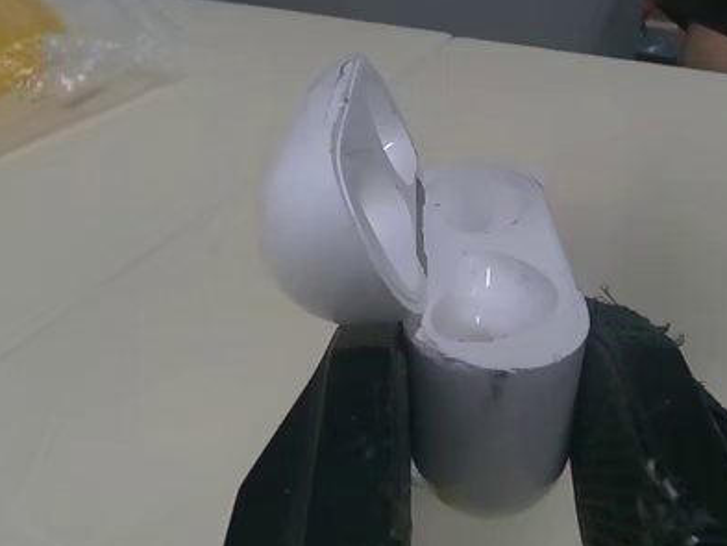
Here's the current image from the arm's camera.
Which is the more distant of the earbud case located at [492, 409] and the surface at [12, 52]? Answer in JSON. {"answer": "surface at [12, 52]"}
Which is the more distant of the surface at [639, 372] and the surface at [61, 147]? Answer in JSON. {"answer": "surface at [61, 147]"}
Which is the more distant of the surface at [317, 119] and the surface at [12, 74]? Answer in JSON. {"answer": "surface at [12, 74]"}
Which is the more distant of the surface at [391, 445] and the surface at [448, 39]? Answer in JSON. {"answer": "surface at [448, 39]"}
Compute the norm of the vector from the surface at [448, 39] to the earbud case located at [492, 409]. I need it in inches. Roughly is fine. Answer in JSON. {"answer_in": 23}
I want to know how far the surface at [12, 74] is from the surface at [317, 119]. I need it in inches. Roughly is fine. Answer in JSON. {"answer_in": 20}
